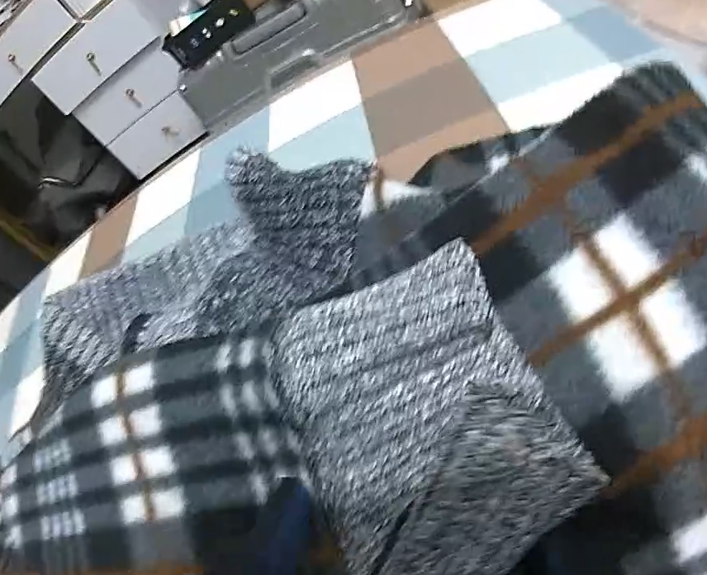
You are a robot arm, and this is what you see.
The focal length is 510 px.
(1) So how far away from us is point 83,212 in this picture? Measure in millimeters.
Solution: 1542 mm
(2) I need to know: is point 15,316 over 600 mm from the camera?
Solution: No
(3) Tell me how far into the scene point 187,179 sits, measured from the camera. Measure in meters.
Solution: 0.355 m
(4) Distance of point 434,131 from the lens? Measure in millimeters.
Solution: 244 mm
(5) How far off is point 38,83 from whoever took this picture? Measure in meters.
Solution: 1.106 m
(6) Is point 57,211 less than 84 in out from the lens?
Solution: Yes
